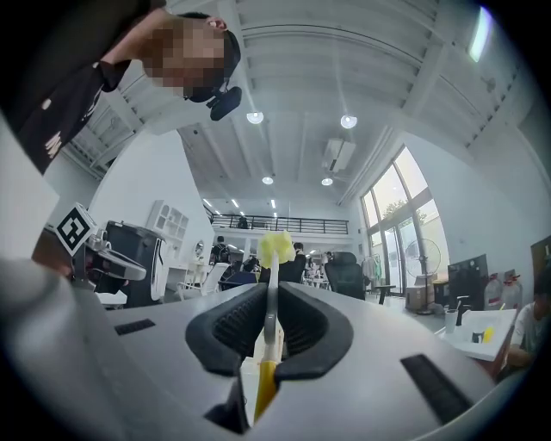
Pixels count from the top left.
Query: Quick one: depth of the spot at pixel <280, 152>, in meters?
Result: From the lens, the spot at pixel <280, 152> is about 5.093 meters away.
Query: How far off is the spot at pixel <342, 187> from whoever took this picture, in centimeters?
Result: The spot at pixel <342, 187> has a depth from the camera of 608.2 centimeters.
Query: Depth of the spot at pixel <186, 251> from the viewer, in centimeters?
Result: Looking through the camera, the spot at pixel <186, 251> is about 312.3 centimeters away.
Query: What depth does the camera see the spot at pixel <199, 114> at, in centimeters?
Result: From where the picture was taken, the spot at pixel <199, 114> is about 112.3 centimeters away.
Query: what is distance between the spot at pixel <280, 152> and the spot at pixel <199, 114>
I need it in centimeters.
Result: The direct distance between the spot at pixel <280, 152> and the spot at pixel <199, 114> works out to 441.9 centimeters.
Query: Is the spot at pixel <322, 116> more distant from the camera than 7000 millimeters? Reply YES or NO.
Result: NO
